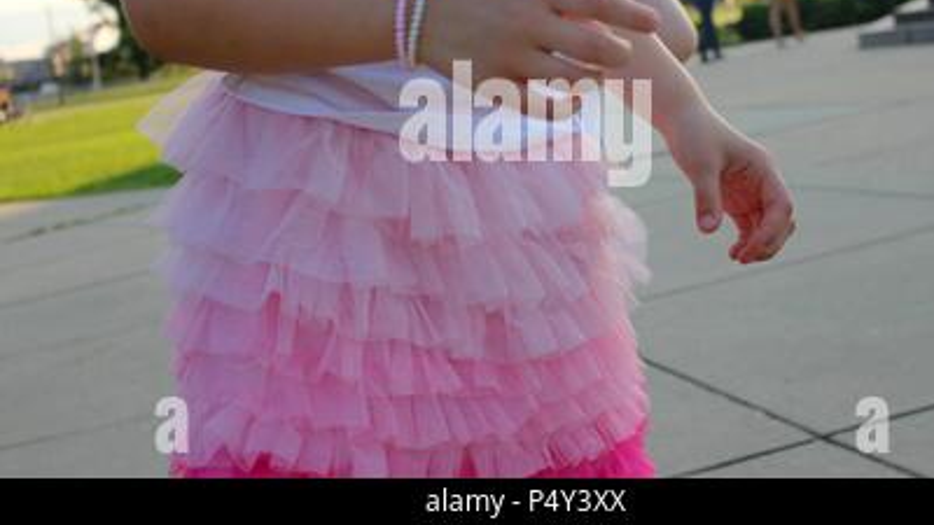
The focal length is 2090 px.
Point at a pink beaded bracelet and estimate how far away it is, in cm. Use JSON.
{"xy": [405, 10], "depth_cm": 101.7}
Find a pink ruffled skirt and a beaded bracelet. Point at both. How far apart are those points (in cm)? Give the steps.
Pink ruffled skirt: pixel (393, 304), depth ≈ 113.5 cm
Beaded bracelet: pixel (421, 10), depth ≈ 101.2 cm
Difference in the image plane ≈ 15.3 cm
Depth difference = 113.5 - 101.2 = 12.3 cm
Total distance = sqrt(difference in the image plane^2 + depth difference^2) = sqrt(15.3^2 + 12.3^2) = 19.6 cm
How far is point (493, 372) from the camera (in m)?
1.165
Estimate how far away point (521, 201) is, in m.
1.173
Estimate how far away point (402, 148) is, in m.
1.144
